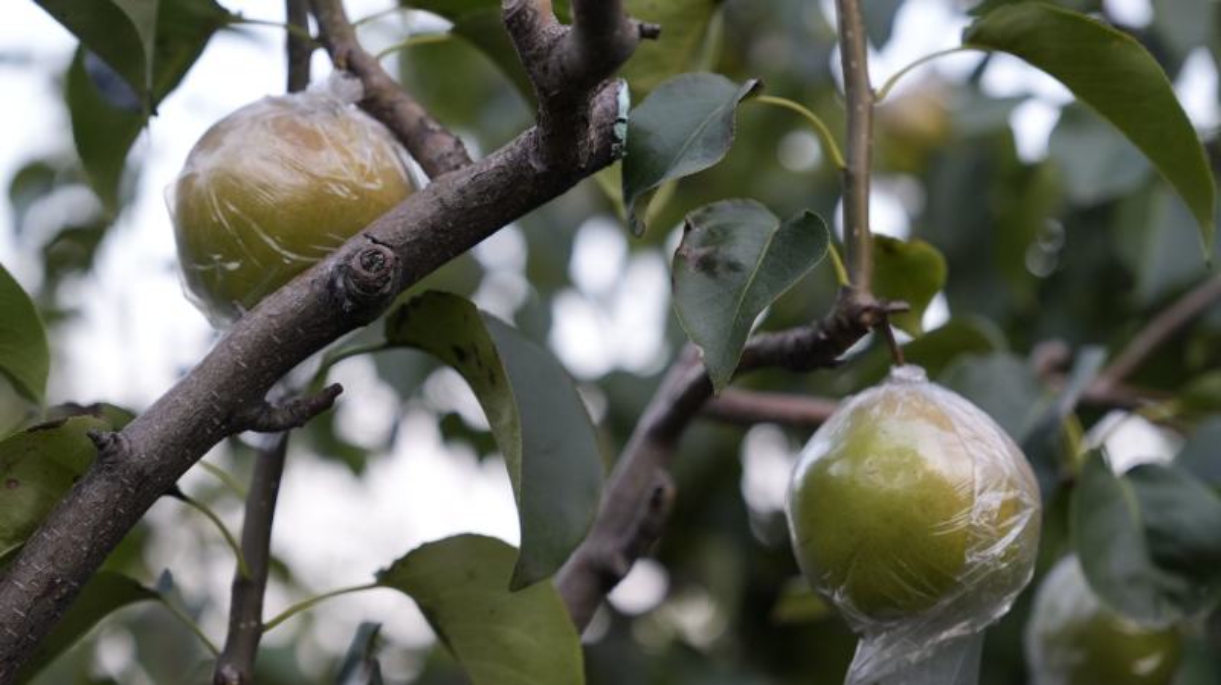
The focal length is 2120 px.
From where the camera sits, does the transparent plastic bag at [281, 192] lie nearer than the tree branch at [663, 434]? yes
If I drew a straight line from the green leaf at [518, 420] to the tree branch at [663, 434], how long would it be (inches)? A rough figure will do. Somewhere around 8 in.
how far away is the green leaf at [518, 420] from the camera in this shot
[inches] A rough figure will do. The depth is 24 in.
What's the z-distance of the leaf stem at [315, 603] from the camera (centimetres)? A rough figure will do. 69 cm, roughly.
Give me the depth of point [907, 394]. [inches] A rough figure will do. Around 26 in.
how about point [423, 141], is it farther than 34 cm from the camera yes
